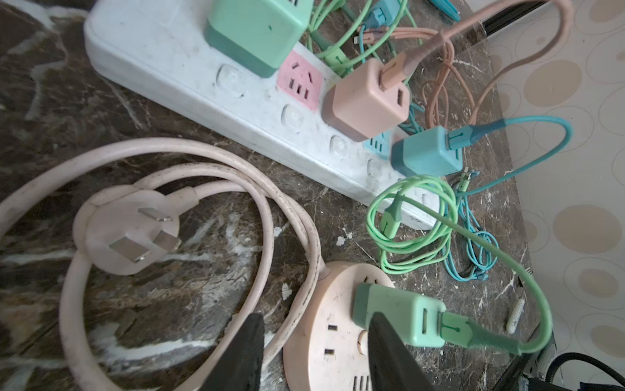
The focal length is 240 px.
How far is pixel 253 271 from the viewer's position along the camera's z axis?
0.158 meters

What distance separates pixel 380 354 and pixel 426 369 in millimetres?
239

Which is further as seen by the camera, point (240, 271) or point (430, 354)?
point (430, 354)

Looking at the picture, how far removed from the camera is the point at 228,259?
150 millimetres

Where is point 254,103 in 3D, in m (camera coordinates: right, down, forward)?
(-0.034, -0.051, 0.142)

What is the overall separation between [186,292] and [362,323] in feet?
0.350

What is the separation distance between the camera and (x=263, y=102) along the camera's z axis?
0.146 meters

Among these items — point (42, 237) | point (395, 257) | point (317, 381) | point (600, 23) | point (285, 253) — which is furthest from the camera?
point (600, 23)

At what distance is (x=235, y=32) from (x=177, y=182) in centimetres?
8.2

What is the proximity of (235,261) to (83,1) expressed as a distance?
0.153 meters

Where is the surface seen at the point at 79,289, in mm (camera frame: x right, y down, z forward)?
(-101, 38, 105)

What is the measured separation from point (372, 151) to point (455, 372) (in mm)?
276

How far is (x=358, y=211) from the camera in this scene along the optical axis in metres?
0.228

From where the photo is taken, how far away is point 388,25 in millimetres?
253

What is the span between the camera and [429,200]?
249 mm

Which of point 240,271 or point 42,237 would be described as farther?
point 240,271

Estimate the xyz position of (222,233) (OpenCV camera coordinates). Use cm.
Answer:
(-5.6, 2.2, 15.0)

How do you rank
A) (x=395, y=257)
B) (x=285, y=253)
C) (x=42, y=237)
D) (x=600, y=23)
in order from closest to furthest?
(x=42, y=237) → (x=285, y=253) → (x=395, y=257) → (x=600, y=23)

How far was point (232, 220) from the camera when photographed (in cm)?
15.4

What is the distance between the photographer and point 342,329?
15.9 cm

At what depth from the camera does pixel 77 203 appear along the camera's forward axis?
112mm

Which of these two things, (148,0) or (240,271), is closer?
(148,0)

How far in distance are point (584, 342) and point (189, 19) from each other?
2.931ft
